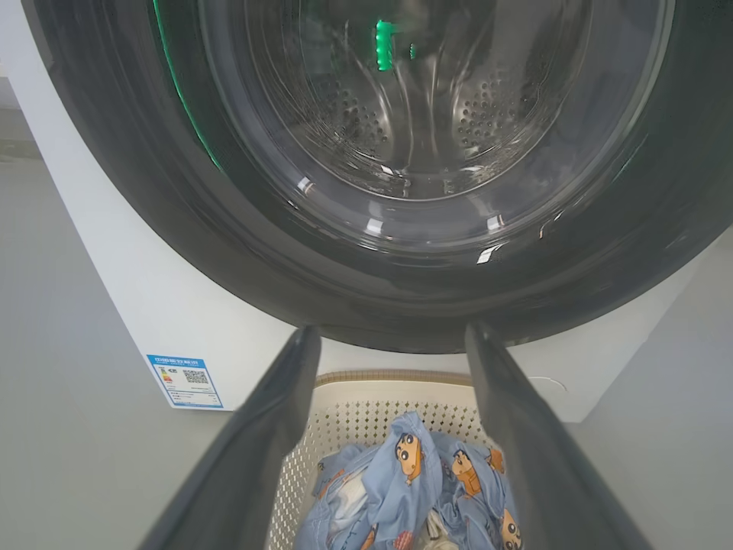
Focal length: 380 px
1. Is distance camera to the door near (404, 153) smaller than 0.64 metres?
yes
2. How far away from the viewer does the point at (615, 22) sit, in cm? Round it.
23
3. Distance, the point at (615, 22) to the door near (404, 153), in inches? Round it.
7
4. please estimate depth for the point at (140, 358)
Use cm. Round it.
59
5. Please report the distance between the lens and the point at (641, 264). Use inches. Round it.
11
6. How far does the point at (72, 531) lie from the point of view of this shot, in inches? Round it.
16
